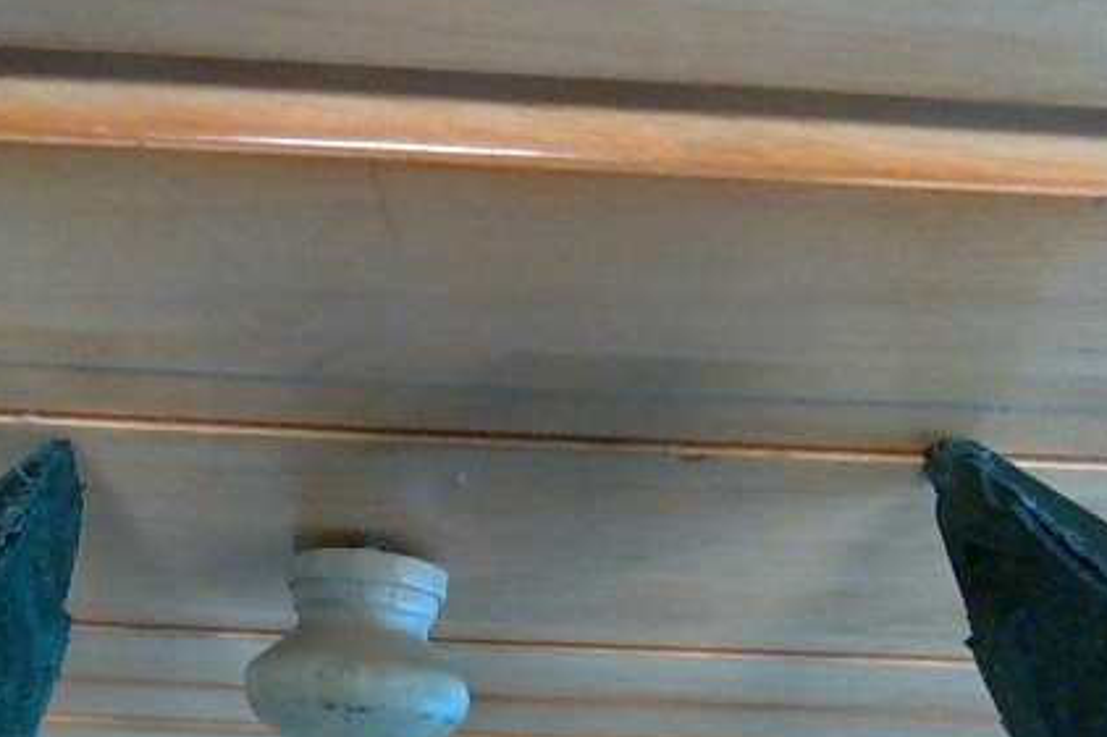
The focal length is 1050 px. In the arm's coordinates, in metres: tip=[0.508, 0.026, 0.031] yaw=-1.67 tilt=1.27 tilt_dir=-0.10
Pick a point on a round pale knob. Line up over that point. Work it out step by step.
Round pale knob: at (358, 662)
Spot straight below the gripper: (490, 467)
Gap right in the picture: about -0.013 m
Gap up in the picture: about -0.011 m
Picture right, in the arm's axes = (cos(yaw), sin(yaw)) = (cos(-1.67), sin(-1.67)) = (-0.099, -0.995)
Picture up, in the arm's axes = (-sin(yaw), cos(yaw)) = (0.995, -0.099)
Move = gap right * picture right + gap up * picture up = -0.013 * (-0.099, -0.995) + (-0.011) * (0.995, -0.099) = (-0.010, 0.014) m
Goal = tip + move = (0.508, 0.026) + (-0.010, 0.014) = (0.498, 0.040) m
Length of the move = sqrt((-0.010)^2 + 0.014^2) = 0.017 m
Lined up to begin with (within 0.02 m)? 0.017 < 0.02, so yes
